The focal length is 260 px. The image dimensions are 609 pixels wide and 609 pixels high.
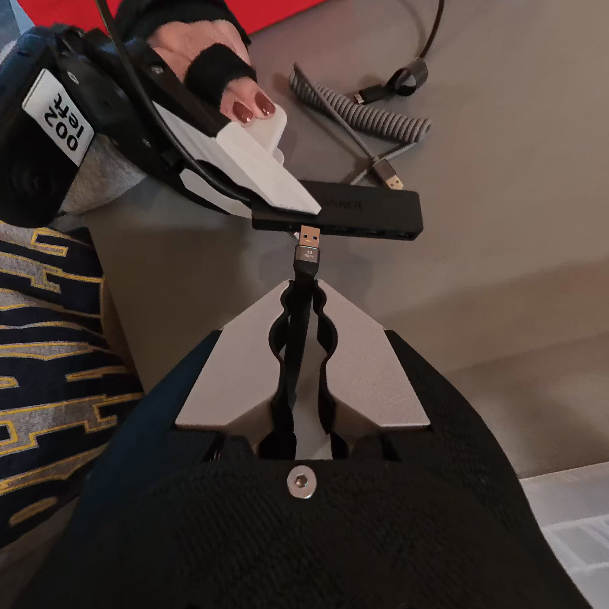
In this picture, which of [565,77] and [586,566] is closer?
[586,566]

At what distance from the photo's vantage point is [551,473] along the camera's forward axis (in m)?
0.169

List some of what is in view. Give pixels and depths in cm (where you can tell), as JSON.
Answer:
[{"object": "black hub", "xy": [369, 211], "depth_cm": 16.0}, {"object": "flat black cable", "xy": [298, 329]}]

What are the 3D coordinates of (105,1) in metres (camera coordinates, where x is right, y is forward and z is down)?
(-0.088, 0.113, -0.134)

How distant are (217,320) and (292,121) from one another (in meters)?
0.201

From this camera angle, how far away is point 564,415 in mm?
173

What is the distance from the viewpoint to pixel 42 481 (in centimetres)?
16.7

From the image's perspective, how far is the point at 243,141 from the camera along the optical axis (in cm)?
13.3

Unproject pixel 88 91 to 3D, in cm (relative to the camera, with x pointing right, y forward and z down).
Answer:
(-12.2, 14.4, -12.0)

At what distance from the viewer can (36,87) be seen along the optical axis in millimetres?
135

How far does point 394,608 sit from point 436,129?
0.930 feet

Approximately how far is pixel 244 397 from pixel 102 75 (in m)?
0.171

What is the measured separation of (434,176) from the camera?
213 millimetres

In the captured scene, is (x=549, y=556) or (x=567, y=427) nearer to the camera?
(x=549, y=556)

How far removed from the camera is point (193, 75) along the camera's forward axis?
13.2 cm

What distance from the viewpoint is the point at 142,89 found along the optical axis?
12.3 centimetres

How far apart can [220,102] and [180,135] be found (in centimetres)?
2.9

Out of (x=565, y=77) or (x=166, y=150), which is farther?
(x=565, y=77)
